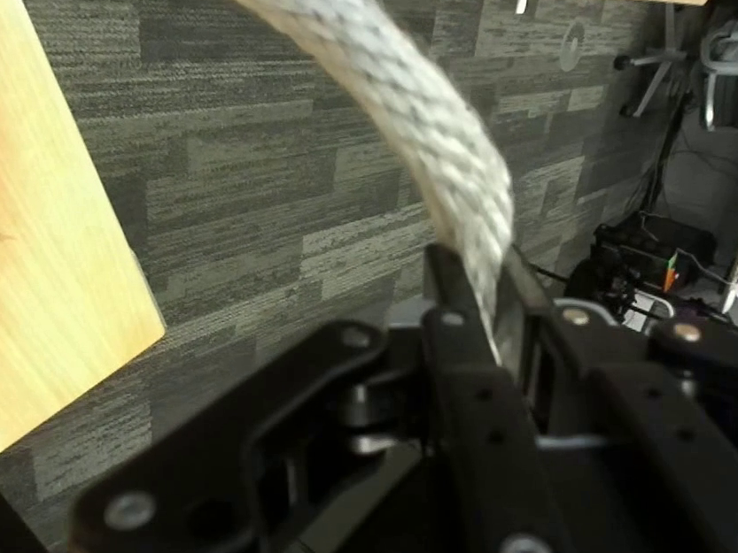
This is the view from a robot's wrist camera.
<question>Please report the distance between the lens and the surface at (648, 453). In m, please.</question>
<answer>0.084 m</answer>
<question>How far is the surface at (5, 82) from where the picture was taken? In m, please.</question>
<answer>0.333 m</answer>
<question>From the viewpoint of this shot, is the surface at (449, 4) under 1 m away? (Y/N)</question>
<answer>N</answer>
<question>What is the depth separation between the surface at (332, 403) and the surface at (542, 230), the farther of the two? In m, please.</question>
<answer>2.898 m</answer>
<question>Please report the distance between the lens and the surface at (632, 160). In m, please.</question>
<answer>3.556 m</answer>
<question>What is the depth value of the surface at (328, 385)? In m, please.</question>
<answer>0.105 m</answer>
